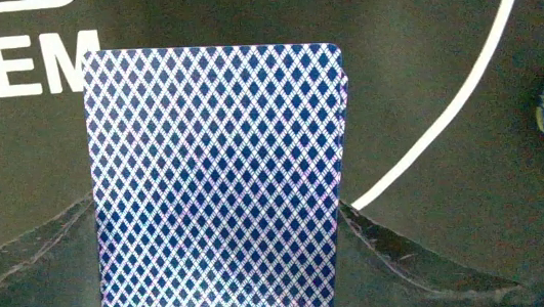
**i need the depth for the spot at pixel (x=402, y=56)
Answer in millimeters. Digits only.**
169

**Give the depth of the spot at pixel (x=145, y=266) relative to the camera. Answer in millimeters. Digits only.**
114

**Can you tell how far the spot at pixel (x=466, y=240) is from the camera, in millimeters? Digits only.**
208

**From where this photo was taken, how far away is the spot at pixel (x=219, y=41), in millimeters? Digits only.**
157

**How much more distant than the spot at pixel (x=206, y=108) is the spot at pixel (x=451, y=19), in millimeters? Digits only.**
60

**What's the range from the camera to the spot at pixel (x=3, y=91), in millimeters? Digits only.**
153

